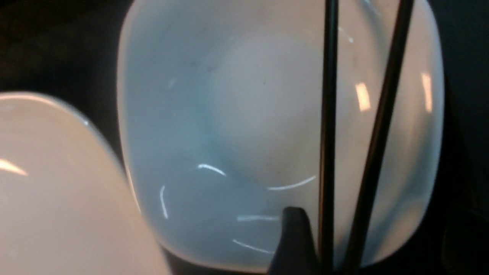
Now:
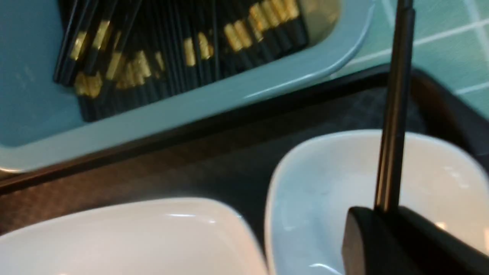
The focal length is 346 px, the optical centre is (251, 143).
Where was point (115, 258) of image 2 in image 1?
out of view
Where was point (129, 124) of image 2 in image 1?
out of view
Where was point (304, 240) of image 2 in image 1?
[185, 139]
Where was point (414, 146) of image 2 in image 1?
out of view
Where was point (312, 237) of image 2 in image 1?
[197, 133]
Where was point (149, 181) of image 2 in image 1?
out of view
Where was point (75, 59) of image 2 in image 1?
out of view
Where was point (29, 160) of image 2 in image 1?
out of view
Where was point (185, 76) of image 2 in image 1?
out of view
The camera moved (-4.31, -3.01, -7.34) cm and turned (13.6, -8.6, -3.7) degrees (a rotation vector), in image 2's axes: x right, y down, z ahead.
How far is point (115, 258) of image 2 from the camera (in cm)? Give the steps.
Same point in image 1: out of view, so can't triangulate
Estimated depth ≈ 26.1 cm
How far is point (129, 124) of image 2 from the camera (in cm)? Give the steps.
Same point in image 1: out of view, so can't triangulate
Estimated depth ≈ 17.2 cm
